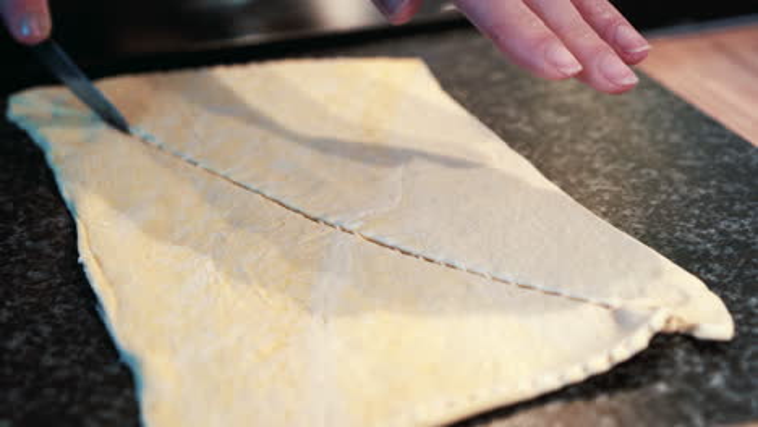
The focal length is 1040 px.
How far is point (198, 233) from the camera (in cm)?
33.3
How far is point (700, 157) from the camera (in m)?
0.38
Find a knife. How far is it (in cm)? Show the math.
Position in the image: (78, 83)
Endpoints: (36, 44), (130, 133)
Apparent span = √((130 - 36)² + (133 - 44)²) = 129 px
True span ≈ 4.8 cm
Depth = focal length × true span / apparent span = 1040 × 4.8 / 129 = 38.7 cm
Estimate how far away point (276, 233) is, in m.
0.33
